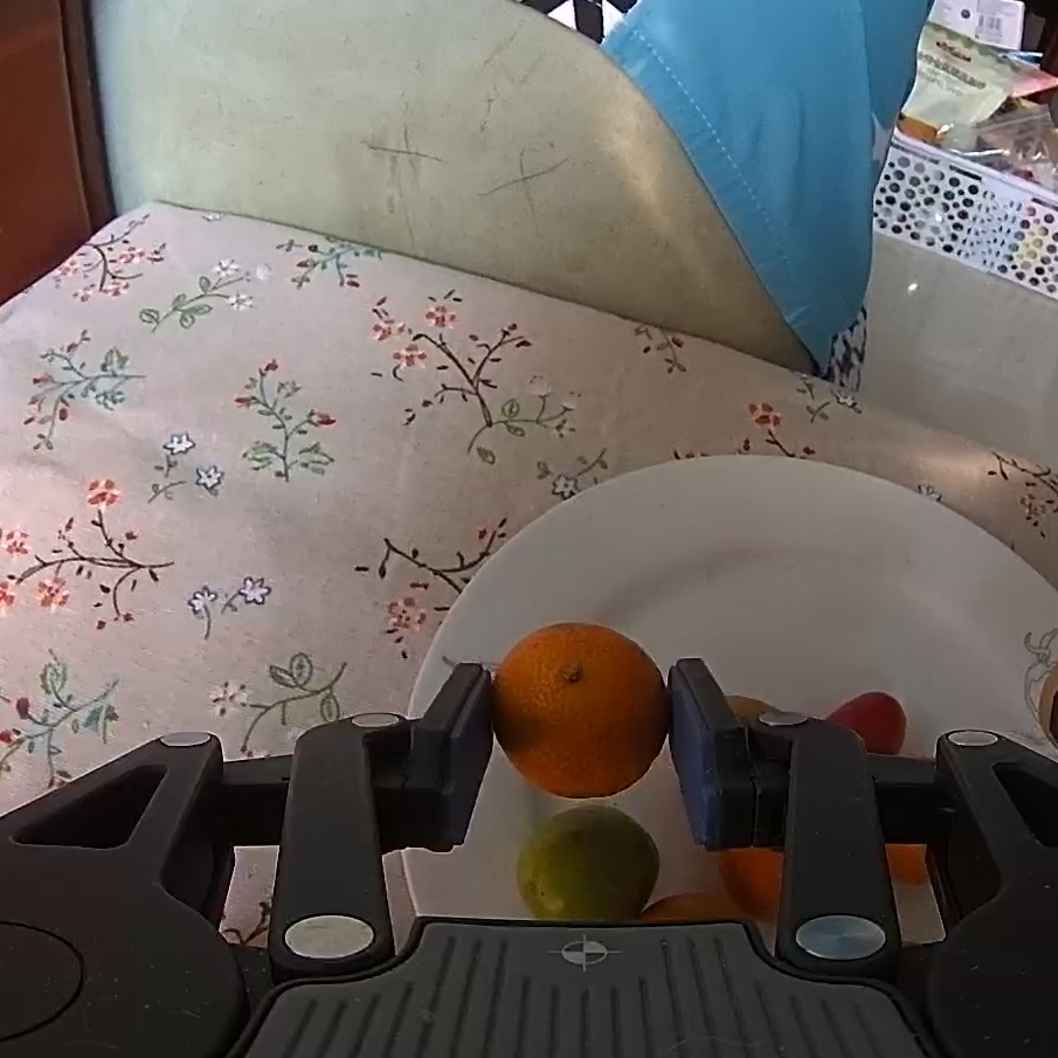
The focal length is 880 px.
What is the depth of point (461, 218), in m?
0.318
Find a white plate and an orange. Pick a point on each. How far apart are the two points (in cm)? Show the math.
White plate: pixel (816, 585), depth ≈ 24.9 cm
Orange: pixel (582, 706), depth ≈ 14.6 cm
Gap in the image plane ≈ 6.8 cm
Depth gap = 24.9 − 14.6 = 10.3 cm
Straight-line distance = √(gap in the image plane² + depth gap²) = √(6.8² + 10.3²) = 12.3 cm
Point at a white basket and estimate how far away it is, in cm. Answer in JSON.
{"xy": [991, 221], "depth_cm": 106.9}
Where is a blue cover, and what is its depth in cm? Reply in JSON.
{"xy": [770, 47], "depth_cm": 24.2}
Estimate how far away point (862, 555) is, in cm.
25.3
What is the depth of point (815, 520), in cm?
25.8
